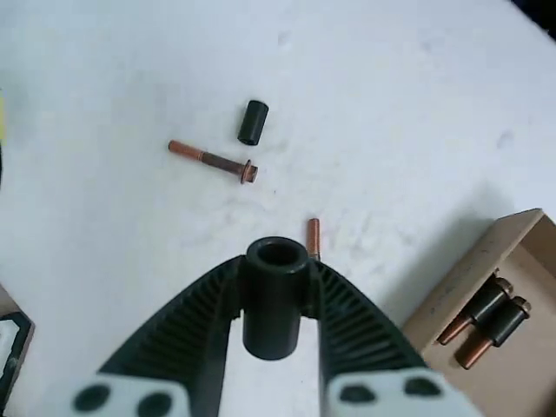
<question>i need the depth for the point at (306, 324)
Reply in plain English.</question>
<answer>About 0.310 m.</answer>
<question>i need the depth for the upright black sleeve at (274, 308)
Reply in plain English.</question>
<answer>About 0.122 m.</answer>
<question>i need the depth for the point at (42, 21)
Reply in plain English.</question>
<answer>About 0.333 m.</answer>
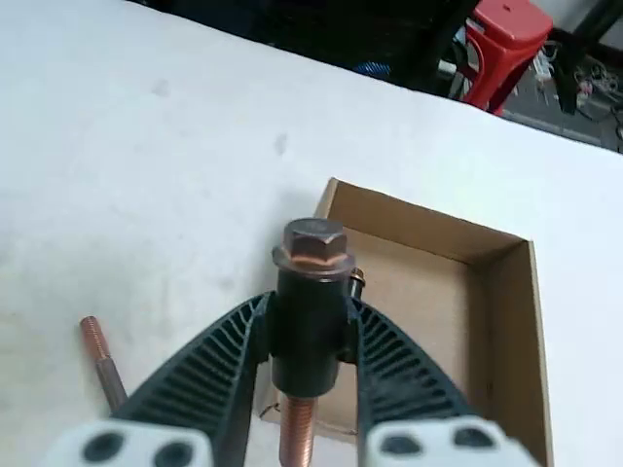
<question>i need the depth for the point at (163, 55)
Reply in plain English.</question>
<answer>About 0.392 m.</answer>
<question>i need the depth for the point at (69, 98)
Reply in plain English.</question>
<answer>About 0.343 m.</answer>
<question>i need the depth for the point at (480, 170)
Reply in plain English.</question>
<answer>About 0.407 m.</answer>
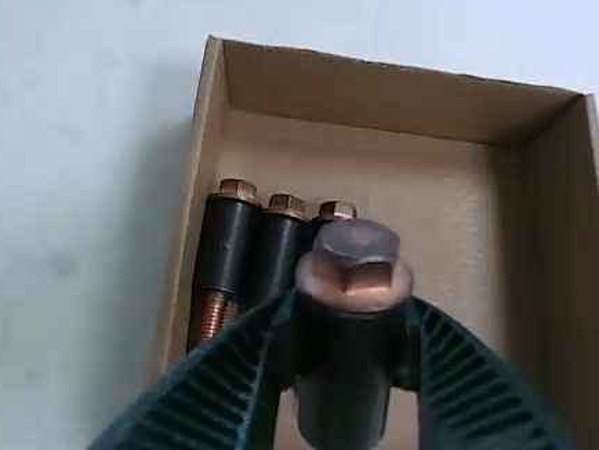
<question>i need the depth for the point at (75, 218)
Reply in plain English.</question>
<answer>About 0.248 m.</answer>
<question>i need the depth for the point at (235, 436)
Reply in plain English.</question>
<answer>About 0.092 m.</answer>
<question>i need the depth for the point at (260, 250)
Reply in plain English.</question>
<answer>About 0.233 m.</answer>
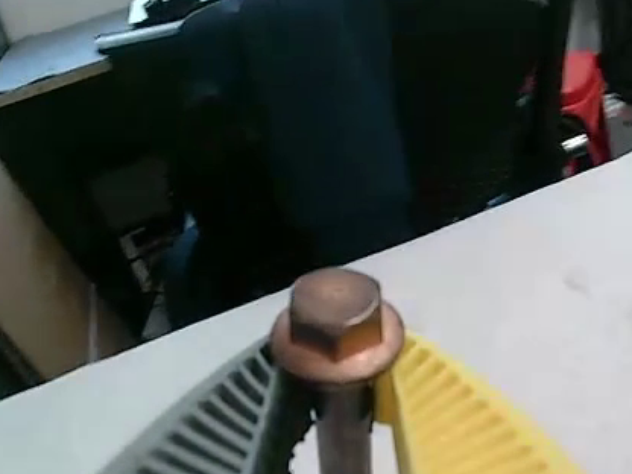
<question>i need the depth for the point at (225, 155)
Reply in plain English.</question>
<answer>About 0.624 m.</answer>
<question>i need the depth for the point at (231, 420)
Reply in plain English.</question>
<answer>About 0.102 m.</answer>
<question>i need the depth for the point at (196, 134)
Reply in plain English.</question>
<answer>About 0.623 m.</answer>
